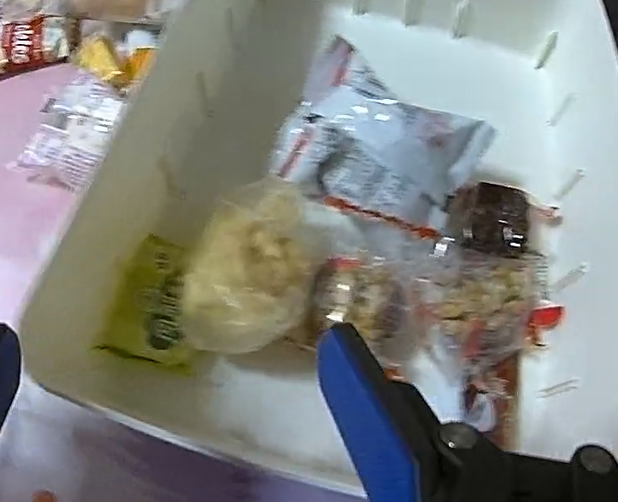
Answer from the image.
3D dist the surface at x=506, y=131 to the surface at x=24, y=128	326 millimeters.
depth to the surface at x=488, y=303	243 millimeters.
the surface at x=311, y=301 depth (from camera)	235 millimeters.
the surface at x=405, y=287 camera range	242 millimeters.
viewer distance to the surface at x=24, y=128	300 millimeters.
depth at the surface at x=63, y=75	321 millimeters.
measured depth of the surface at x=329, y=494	234 millimeters.
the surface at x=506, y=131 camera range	327 millimeters.
